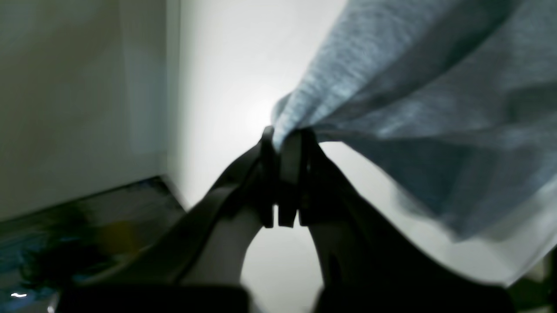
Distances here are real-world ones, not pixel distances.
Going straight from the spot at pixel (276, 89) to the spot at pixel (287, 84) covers 2.5 centimeters.
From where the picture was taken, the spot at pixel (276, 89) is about 39.6 centimeters away.
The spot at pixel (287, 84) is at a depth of 37.9 centimeters.
